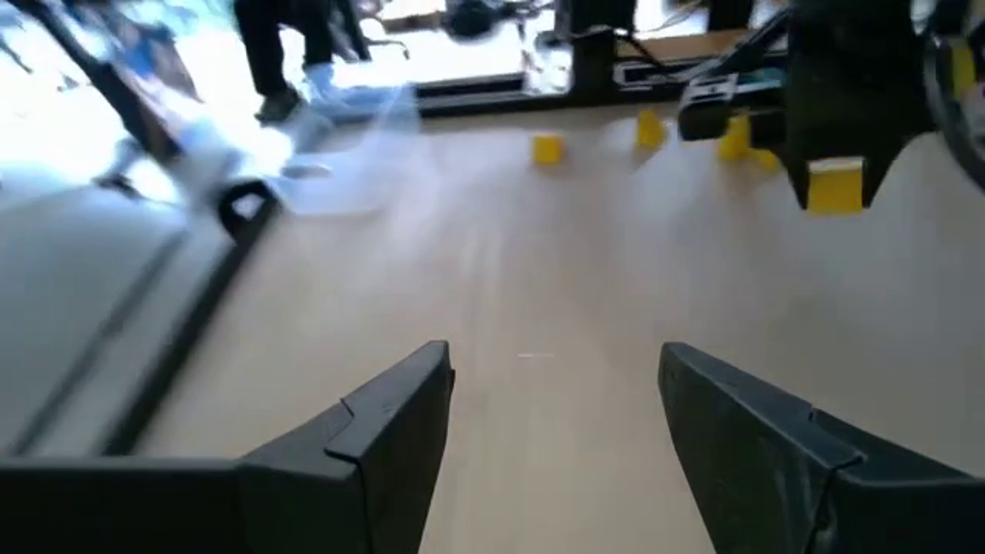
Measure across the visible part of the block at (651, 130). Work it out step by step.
Physical size: about 4.0 cm
Edge pixels: (651, 110), (651, 148)
Size in the image = 148 - 110 = 38 px
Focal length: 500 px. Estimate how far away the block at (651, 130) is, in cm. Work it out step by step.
Distance from the camera = focal length * physical size / size in the image = 500 * 4.0 / 38 = 52.6 cm
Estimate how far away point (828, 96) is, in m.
0.256
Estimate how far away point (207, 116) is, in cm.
271.2
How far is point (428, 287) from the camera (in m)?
0.450
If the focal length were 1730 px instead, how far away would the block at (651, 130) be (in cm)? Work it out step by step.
Distance from the camera = focal length * physical size / size in the image = 1730 * 4.0 / 38 = 182.1 cm
